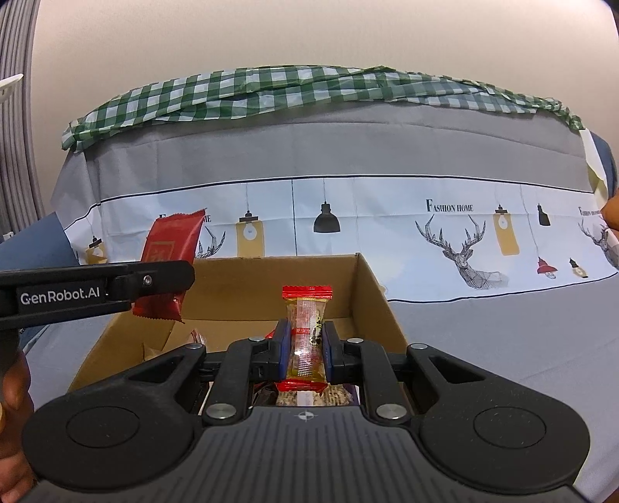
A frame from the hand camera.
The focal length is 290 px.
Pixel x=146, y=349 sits 294 mm from the camera.
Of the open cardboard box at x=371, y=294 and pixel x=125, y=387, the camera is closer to pixel x=125, y=387.
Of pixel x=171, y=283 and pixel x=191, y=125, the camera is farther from pixel x=191, y=125.
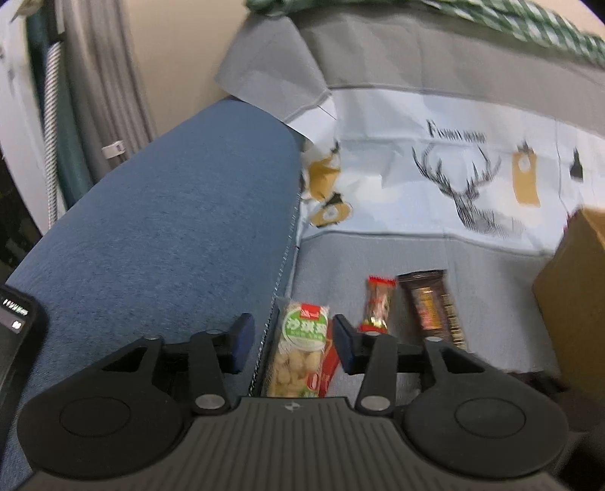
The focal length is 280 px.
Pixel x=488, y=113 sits 371 mm from the camera.
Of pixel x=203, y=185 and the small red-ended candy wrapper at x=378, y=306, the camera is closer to pixel x=203, y=185.
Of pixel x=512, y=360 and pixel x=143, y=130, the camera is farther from pixel x=143, y=130.
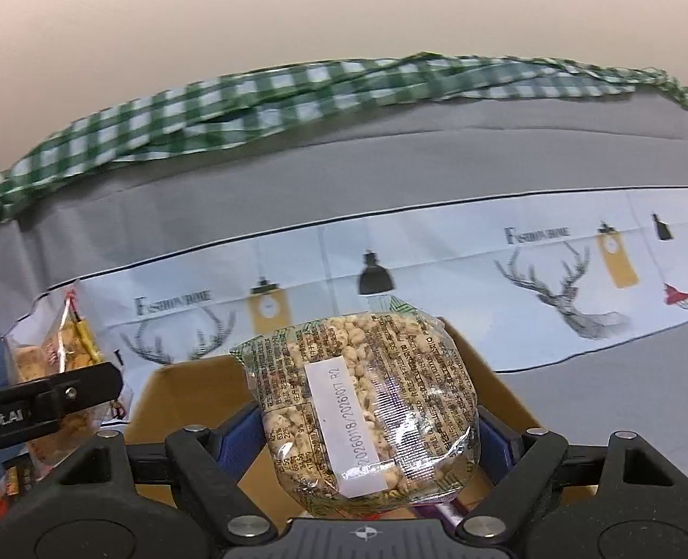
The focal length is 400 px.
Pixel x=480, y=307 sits 590 mm from the camera.
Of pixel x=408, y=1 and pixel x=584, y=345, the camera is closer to pixel x=584, y=345.
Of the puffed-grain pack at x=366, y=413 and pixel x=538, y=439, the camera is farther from the puffed-grain pack at x=366, y=413.
